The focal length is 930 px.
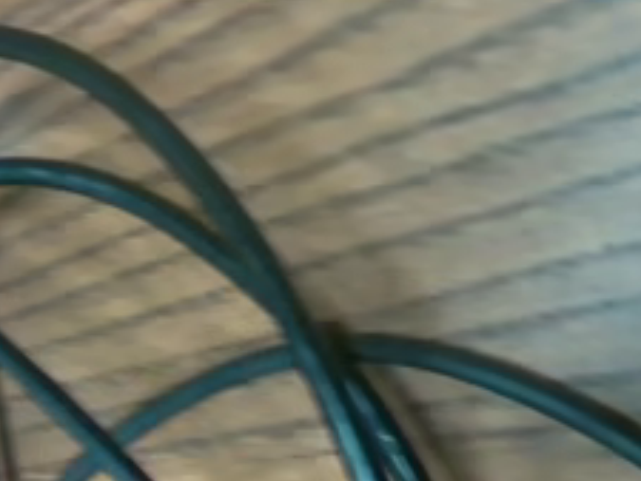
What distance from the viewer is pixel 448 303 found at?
12.8 cm

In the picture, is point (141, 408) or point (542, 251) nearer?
point (542, 251)

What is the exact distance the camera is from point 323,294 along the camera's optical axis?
5.50 inches

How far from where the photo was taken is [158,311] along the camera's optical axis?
0.158 m

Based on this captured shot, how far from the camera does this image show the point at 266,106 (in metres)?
0.145

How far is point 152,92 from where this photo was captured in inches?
6.22

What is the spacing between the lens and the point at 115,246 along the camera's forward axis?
0.163m

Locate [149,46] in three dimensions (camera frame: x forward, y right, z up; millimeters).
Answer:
(158, -27, 31)

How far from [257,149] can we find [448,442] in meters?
0.054

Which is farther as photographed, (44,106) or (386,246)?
(44,106)

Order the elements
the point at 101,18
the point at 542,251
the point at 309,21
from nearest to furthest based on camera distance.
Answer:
1. the point at 542,251
2. the point at 309,21
3. the point at 101,18

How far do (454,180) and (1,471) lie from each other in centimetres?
10.9

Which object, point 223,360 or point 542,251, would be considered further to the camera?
point 223,360

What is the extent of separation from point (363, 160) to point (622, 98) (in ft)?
0.126

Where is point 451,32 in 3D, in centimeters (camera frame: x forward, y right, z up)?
(12.8, 1.8, 2.8)

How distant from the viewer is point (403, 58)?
132mm

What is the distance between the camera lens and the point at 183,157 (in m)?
0.150

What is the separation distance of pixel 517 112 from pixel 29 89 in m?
0.093

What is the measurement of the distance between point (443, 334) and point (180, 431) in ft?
0.170

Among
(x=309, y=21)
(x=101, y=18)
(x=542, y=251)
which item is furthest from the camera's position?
(x=101, y=18)

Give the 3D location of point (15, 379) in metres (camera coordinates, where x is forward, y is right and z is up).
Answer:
(0.178, -0.056, -0.026)

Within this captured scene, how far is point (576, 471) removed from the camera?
0.118m

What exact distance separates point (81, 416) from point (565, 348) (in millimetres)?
82
